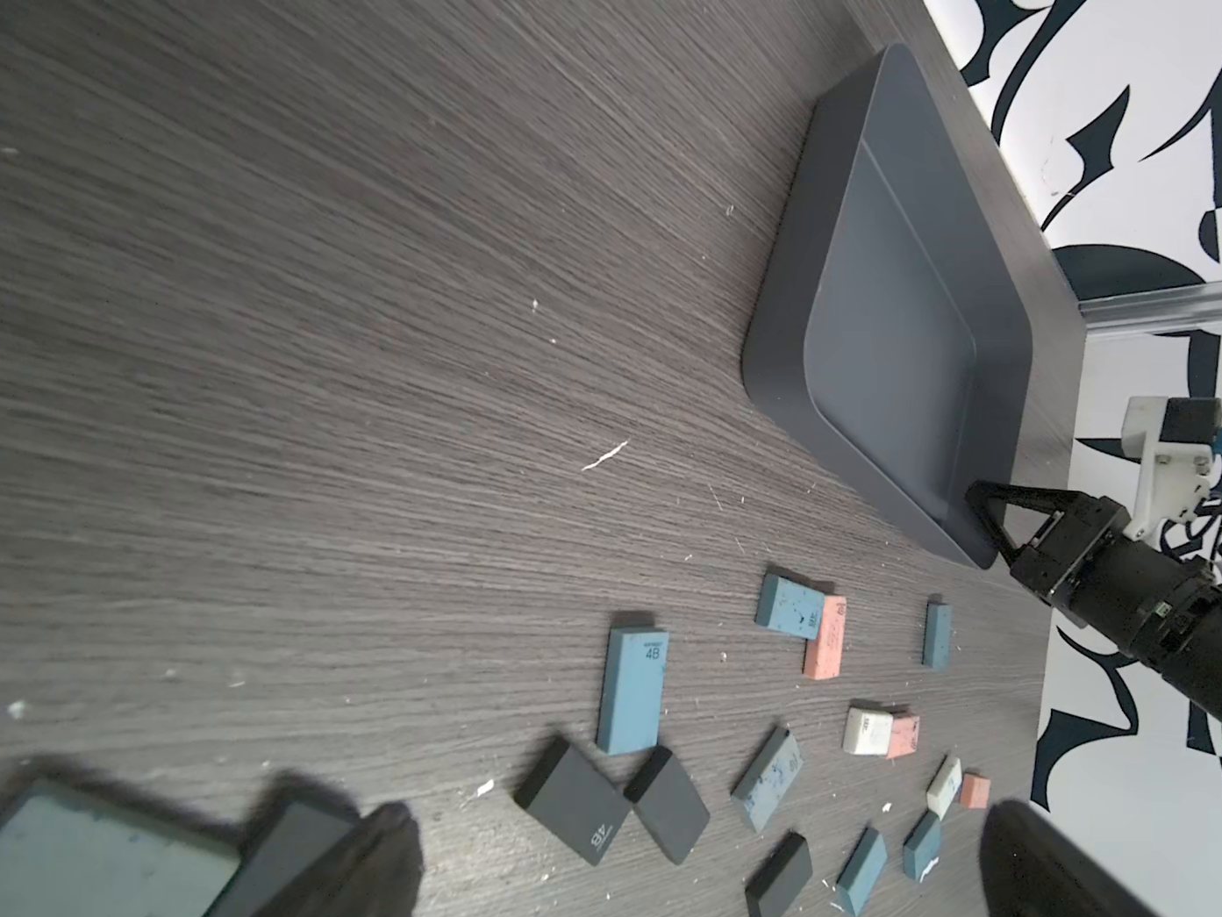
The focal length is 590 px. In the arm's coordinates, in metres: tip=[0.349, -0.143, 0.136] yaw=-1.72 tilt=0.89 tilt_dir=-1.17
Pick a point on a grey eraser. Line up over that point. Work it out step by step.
Grey eraser: at (76, 875)
Spot straight below the gripper: (405, 673)
Gap right in the picture: about -0.070 m
Gap up in the picture: about -0.023 m
Picture right, in the arm's axes = (cos(yaw), sin(yaw)) = (cos(-1.72), sin(-1.72)) = (-0.149, -0.989)
Picture up, in the arm's axes = (-sin(yaw), cos(yaw)) = (0.989, -0.149)
Move = gap right * picture right + gap up * picture up = -0.070 * (-0.149, -0.989) + (-0.023) * (0.989, -0.149) = (-0.012, 0.073) m
New position = tip + move = (0.349, -0.143) + (-0.012, 0.073) = (0.337, -0.070) m
Length of the move = sqrt((-0.012)^2 + 0.073^2) = 0.074 m
Lined up before moving (within 0.02 m)? 0.074 >= 0.02, so no
